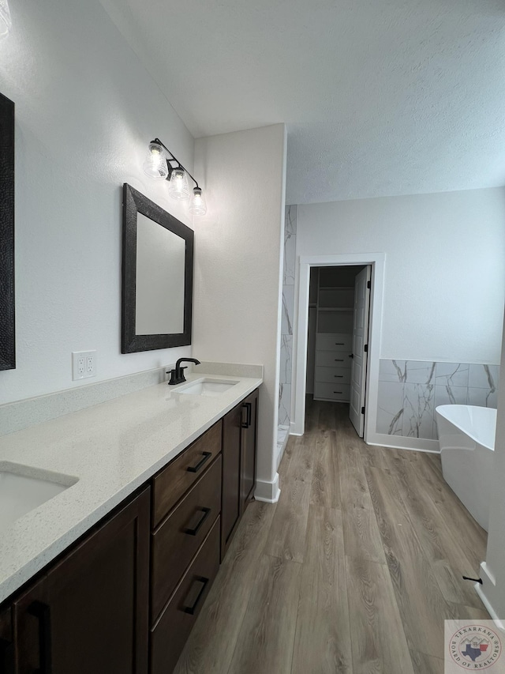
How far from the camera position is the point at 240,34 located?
1.29m

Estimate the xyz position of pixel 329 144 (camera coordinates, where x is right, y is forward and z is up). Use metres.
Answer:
(0.57, 2.07, 1.44)

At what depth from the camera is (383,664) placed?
1024mm

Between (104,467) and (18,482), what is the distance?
216 millimetres

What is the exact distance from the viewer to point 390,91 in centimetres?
158

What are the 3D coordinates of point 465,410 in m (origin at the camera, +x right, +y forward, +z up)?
(1.95, 2.53, -0.67)

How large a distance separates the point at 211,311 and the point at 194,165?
42.7 inches

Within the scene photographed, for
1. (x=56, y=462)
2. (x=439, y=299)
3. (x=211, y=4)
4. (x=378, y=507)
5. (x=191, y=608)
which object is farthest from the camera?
(x=439, y=299)

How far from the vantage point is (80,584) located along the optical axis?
536mm

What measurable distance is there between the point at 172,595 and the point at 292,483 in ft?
4.86

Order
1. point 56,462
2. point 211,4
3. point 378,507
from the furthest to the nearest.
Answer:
point 378,507 → point 211,4 → point 56,462

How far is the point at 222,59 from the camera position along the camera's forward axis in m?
1.42

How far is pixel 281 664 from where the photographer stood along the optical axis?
102cm

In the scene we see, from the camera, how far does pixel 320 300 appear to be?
4961 millimetres

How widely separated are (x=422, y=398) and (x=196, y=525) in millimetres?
2704

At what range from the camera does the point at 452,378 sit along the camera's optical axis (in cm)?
280

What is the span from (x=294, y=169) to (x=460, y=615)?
299 centimetres

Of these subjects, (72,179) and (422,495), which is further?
(422,495)

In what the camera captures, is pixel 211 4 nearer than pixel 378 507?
Yes

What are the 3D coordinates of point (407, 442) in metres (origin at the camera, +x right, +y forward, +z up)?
(1.63, 2.91, -1.10)

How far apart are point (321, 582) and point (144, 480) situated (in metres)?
1.23

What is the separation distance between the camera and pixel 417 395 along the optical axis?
2.88 meters

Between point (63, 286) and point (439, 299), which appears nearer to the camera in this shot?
point (63, 286)
